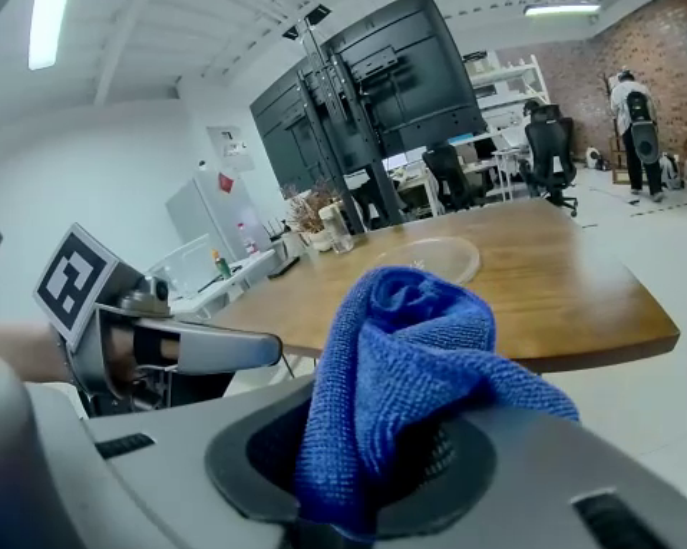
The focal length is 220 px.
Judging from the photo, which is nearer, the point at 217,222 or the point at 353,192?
the point at 217,222

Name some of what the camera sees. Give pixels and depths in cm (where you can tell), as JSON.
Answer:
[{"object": "plate", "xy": [428, 257], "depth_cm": 44.2}, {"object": "cloth", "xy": [402, 349]}]

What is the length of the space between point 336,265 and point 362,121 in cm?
62.2

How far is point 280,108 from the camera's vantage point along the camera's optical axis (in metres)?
1.04

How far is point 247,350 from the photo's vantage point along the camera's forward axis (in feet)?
0.49

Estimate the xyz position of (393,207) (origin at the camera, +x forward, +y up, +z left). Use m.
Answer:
(0.908, 0.297, -0.218)

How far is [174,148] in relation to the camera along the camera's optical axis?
166.0 centimetres

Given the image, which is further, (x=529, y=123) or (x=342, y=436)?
(x=529, y=123)

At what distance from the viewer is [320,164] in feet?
3.56

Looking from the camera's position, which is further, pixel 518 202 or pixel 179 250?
pixel 179 250

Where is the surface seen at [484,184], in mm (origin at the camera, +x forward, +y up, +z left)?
(2002, 1004, -1543)

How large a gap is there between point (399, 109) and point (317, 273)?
778 mm

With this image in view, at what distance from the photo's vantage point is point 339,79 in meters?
0.73

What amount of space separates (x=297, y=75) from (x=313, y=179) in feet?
1.91

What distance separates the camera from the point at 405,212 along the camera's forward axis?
222.9 centimetres

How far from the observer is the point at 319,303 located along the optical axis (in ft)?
1.56

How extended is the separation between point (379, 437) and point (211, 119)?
3.05 m

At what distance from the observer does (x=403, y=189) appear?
2.22 m
